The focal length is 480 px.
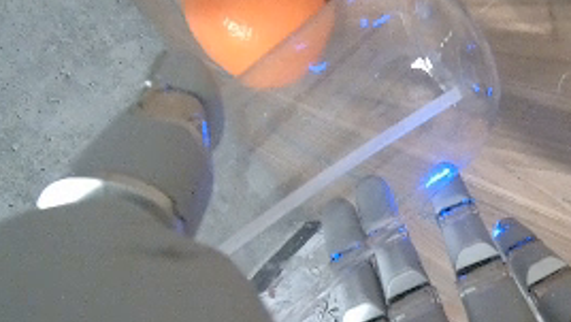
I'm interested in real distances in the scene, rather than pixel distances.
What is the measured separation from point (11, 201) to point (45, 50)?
0.207 m

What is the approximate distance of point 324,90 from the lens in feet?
0.495

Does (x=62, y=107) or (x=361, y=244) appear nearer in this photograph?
(x=361, y=244)

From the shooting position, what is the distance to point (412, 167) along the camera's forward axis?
0.486ft

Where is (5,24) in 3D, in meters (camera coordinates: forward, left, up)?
(0.807, 0.345, 0.152)

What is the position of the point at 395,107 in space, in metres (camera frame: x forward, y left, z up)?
(0.144, -0.033, 0.015)

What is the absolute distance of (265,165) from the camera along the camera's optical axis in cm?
15.0

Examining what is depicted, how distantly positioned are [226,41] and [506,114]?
148 mm

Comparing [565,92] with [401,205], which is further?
[565,92]

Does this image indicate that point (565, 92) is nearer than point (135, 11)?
Yes

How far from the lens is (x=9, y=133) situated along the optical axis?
827 mm

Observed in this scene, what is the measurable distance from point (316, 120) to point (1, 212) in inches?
31.61

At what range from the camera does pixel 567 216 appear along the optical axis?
22.7cm

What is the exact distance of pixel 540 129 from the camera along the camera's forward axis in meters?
0.207

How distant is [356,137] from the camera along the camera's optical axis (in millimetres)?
147

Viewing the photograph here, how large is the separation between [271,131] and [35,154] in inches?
30.36

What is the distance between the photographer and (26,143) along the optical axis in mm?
838

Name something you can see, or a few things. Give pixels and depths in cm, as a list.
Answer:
- bottle (373,75): 14.8 cm
- orange (256,1): 27.2 cm
